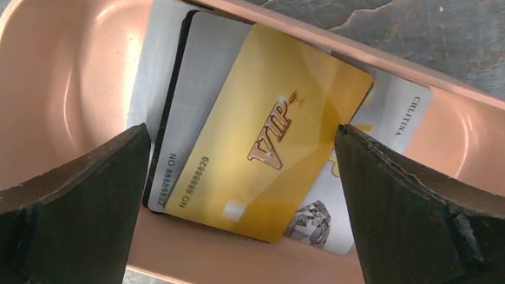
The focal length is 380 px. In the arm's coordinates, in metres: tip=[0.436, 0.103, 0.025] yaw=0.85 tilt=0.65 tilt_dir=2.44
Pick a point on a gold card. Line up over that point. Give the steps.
Gold card: at (270, 133)
Spot straight below the gripper: (241, 132)
Offset right in the picture ≈ 0.011 m
Offset up in the picture ≈ 0.002 m
Picture right, in the arm's axes = (cos(yaw), sin(yaw)) = (cos(0.85), sin(0.85)) = (0.660, 0.751)
Picture up, in the arm's axes = (-sin(yaw), cos(yaw)) = (-0.751, 0.660)
Move = offset right × picture right + offset up × picture up = 0.011 × (0.660, 0.751) + 0.002 × (-0.751, 0.660) = (0.006, 0.010) m
New position = tip + move = (0.436, 0.103) + (0.006, 0.010) = (0.442, 0.113) m
Distance to move = √(0.006² + 0.010²) = 0.012 m
Lined up to begin with (within 0.02 m)? 0.012 < 0.02, so yes
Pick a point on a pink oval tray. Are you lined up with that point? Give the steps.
Pink oval tray: at (62, 47)
Spot straight below the gripper: (241, 132)
Offset right in the picture ≈ -0.069 m
Offset up in the picture ≈ 0.034 m
Picture right, in the arm's axes = (cos(yaw), sin(yaw)) = (cos(0.85), sin(0.85)) = (0.660, 0.751)
Picture up, in the arm's axes = (-sin(yaw), cos(yaw)) = (-0.751, 0.660)
Move = offset right × picture right + offset up × picture up = -0.069 × (0.660, 0.751) + 0.034 × (-0.751, 0.660) = (-0.071, -0.029) m
New position = tip + move = (0.436, 0.103) + (-0.071, -0.029) = (0.365, 0.074) m
Distance to move = √((-0.071)² + (-0.029)²) = 0.077 m
Lined up (within 0.02 m)? 0.077 ≥ 0.02, so no
